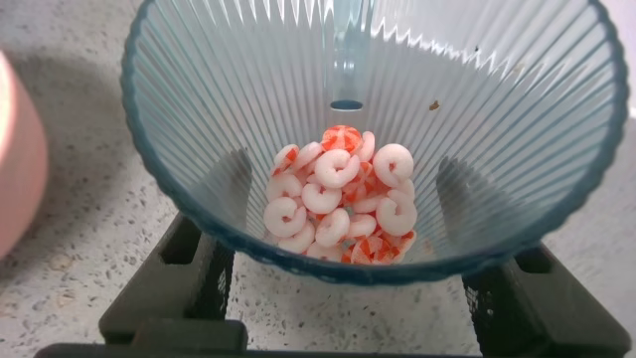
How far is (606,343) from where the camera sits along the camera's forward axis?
0.062 metres

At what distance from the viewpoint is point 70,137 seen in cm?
19.2

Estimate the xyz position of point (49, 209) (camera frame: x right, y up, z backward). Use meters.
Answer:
(-0.146, -0.015, -0.175)

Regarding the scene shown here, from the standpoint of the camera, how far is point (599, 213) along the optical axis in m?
0.240

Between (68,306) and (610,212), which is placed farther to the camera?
(610,212)

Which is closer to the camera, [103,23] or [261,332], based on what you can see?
[261,332]

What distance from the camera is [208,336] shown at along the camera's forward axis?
2.37 inches

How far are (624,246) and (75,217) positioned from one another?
0.362m

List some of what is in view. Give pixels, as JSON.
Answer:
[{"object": "solid", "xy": [343, 199]}, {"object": "cup", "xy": [199, 199]}]

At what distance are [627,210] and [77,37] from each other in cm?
42.3

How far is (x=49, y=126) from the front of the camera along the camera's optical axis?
0.193m

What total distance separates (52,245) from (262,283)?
0.113m

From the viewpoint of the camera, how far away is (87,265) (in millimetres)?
168

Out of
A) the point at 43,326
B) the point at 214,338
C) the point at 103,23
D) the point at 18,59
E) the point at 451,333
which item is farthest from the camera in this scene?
the point at 103,23

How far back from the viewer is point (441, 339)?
0.184 m

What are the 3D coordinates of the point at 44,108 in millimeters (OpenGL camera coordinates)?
(-167, 45, -197)

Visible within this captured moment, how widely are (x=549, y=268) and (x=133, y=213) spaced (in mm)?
191

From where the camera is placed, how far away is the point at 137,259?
0.568ft
